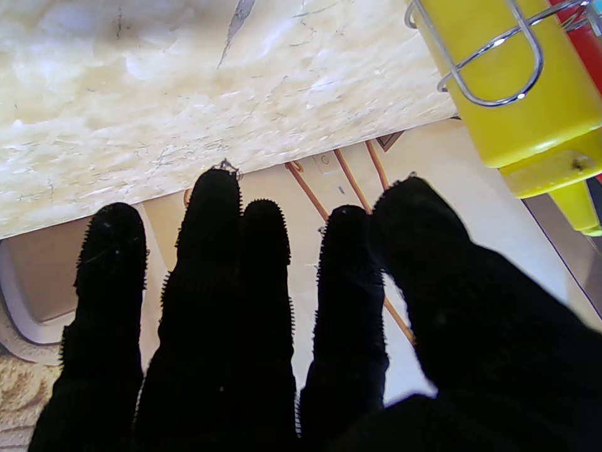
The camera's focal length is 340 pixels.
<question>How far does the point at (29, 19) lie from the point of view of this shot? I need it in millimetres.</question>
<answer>114</answer>
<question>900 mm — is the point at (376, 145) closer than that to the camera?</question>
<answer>Yes.</answer>
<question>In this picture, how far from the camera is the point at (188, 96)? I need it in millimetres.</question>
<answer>214</answer>
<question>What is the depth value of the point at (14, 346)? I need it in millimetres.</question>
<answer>266</answer>
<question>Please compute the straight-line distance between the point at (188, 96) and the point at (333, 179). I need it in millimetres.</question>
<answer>352</answer>
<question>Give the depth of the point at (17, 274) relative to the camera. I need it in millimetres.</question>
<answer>291</answer>
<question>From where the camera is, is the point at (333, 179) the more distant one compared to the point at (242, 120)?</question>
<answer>Yes.</answer>
